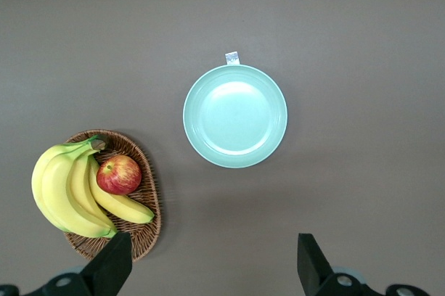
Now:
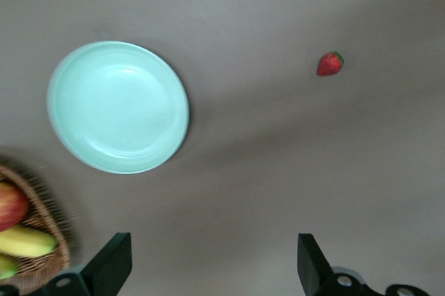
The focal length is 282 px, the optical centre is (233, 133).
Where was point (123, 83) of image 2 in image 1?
[239, 96]
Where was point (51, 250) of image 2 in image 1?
[149, 221]
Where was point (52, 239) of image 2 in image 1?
[151, 212]
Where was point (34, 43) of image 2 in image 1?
[181, 58]
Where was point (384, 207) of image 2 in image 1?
[430, 238]
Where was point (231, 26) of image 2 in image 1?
[327, 69]
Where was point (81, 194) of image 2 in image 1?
[180, 179]
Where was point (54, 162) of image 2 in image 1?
[167, 149]
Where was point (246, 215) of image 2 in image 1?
[310, 223]
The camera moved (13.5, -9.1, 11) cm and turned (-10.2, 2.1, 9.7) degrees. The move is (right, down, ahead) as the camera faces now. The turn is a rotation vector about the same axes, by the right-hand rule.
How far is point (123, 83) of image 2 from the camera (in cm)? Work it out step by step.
Same point in image 1: (239, 96)
Lens distortion: small
Without the rotation = (239, 96) rotated by (10.2, -2.1, -9.7) degrees = (218, 44)
Disparity in x = 218 - 123 = 95 px
Pixels from centre = 218 - 233 = -15 px
Depth = (focal length × move right - pixels from centre × move ahead) / disparity = (282 × 13.5 - (-15) × 11) / 95 = (3807 - (-165)) / 95 = 3972 / 95 = 41.8 cm
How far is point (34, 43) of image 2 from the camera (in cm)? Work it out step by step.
Same point in image 1: (181, 58)
Lens distortion: small
Without the rotation = (181, 58) rotated by (10.2, -2.1, -9.7) degrees = (149, 12)
Disparity in x = 149 - 34 = 115 px
Pixels from centre = 149 - 233 = -84 px
Depth = (focal length × move right - pixels from centre × move ahead) / disparity = (282 × 13.5 - (-84) × 11) / 115 = (3807 - (-924)) / 115 = 4731 / 115 = 41.1 cm
